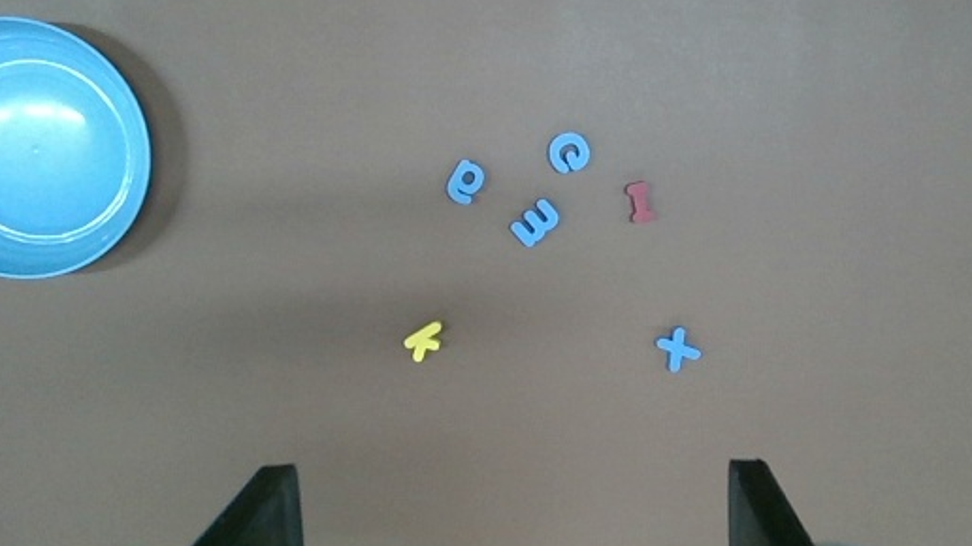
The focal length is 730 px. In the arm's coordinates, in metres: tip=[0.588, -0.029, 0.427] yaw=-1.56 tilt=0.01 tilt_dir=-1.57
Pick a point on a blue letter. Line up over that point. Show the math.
Blue letter: at (535, 228)
Going straight down, the gripper lands at: (538, 221)
Gap right in the picture ≈ -0.002 m
Gap up in the picture ≈ -0.005 m
Picture right, in the arm's axes = (cos(yaw), sin(yaw)) = (cos(-1.56), sin(-1.56)) = (0.011, -1.000)
Picture up, in the arm's axes = (-sin(yaw), cos(yaw)) = (1.000, 0.011)
Move = gap right × picture right + gap up × picture up = -0.002 × (0.011, -1.000) + (-0.005) × (1.000, 0.011) = (-0.005, 0.002) m
Target = tip + move = (0.588, -0.029) + (-0.005, 0.002) = (0.583, -0.027) m
Distance to move = √((-0.005)² + 0.002²) = 0.005 m
Lined up already (within 0.02 m)? 0.005 < 0.02, so yes
